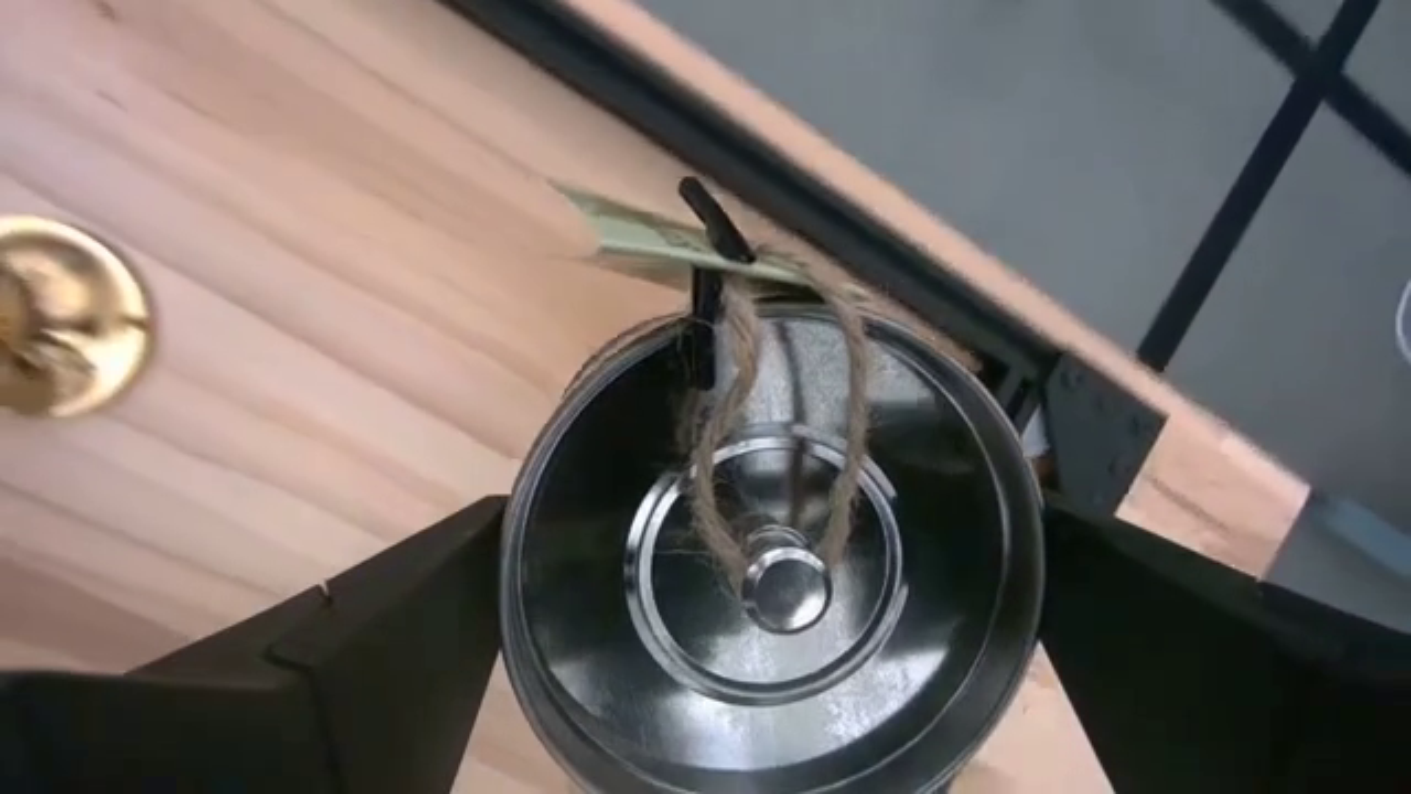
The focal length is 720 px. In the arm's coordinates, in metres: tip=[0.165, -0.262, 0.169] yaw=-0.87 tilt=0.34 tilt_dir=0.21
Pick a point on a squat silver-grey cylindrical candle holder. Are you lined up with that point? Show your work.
Squat silver-grey cylindrical candle holder: at (772, 563)
Spot straight below the gripper: (767, 522)
Gap right in the image ≈ -0.004 m
Gap up in the image ≈ -0.002 m
Image right, in the arm's axes = (cos(yaw), sin(yaw)) = (cos(-0.87), sin(-0.87)) = (0.645, -0.764)
Image up, in the arm's axes = (-sin(yaw), cos(yaw)) = (0.764, 0.645)
Move = gap right * image right + gap up * image up = -0.004 * (0.645, -0.764) + (-0.002) * (0.764, 0.645) = (-0.004, 0.002) m
New position = tip + move = (0.165, -0.262) + (-0.004, 0.002) = (0.161, -0.260) m
Distance to move = sqrt((-0.004)^2 + 0.002^2) = 0.004 m
Lined up (within 0.02 m)? 0.004 < 0.02, so yes
